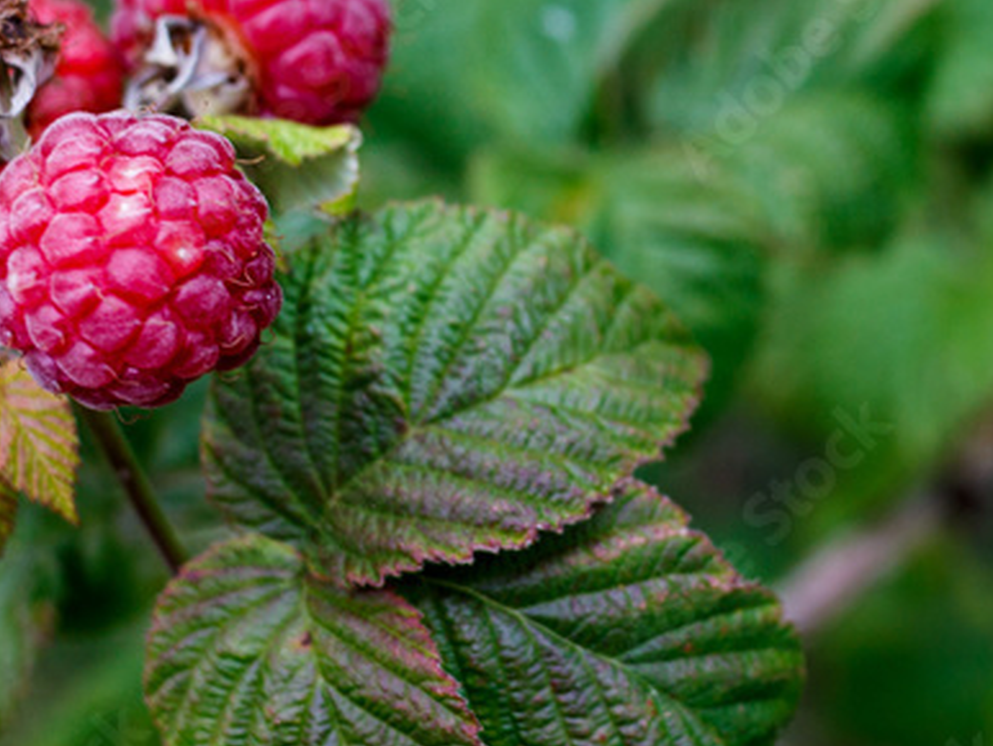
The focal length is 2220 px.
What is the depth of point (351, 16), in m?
0.15
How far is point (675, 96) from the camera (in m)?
0.20
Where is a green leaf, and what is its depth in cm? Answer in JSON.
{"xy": [443, 389], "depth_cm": 14.9}
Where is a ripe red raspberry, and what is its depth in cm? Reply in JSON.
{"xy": [127, 258], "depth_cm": 13.2}
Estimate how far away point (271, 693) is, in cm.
14.4
